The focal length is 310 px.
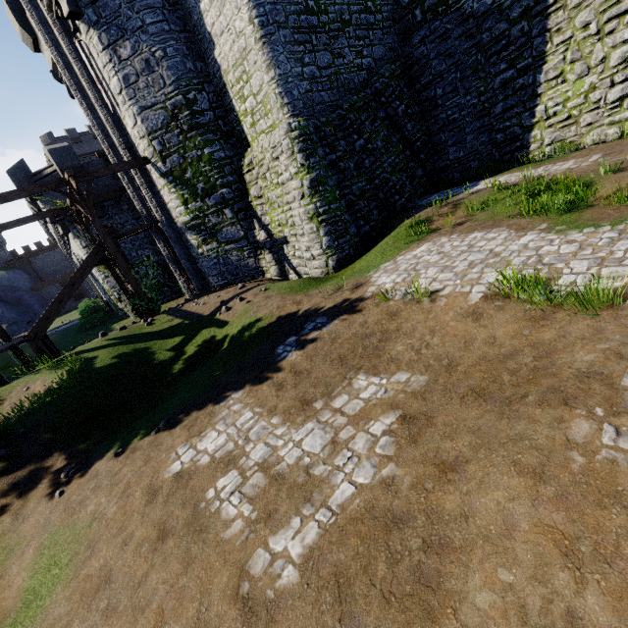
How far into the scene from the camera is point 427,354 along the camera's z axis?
17.9ft

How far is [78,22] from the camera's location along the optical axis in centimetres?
1305

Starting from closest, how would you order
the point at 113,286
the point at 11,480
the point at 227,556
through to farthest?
the point at 227,556 < the point at 11,480 < the point at 113,286

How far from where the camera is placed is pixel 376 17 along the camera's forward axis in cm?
1399

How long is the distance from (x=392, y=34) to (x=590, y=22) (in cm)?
768

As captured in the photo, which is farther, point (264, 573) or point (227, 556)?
point (227, 556)

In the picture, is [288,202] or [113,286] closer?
[288,202]

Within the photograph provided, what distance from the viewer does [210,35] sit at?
41.7 ft

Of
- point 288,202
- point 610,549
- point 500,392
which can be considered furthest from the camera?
point 288,202

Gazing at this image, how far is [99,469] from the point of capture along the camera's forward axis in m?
6.48

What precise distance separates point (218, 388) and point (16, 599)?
4.32 metres

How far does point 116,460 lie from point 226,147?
13.6 meters

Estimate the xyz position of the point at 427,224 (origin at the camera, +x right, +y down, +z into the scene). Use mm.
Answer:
(4004, -3172, 11094)

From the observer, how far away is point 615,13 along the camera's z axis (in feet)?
32.9

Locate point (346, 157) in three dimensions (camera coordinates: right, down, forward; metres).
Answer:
(1.34, -6.39, 12.82)

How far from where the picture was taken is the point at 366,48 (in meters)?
13.8

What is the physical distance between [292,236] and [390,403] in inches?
396

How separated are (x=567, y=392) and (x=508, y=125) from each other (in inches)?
557

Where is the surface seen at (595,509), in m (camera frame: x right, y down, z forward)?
(2.10, 1.46, 2.35)

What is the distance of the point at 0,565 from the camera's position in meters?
5.29

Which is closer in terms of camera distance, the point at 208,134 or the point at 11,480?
the point at 11,480

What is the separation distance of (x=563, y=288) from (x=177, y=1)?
17.8m

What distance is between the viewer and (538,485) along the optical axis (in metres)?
2.68
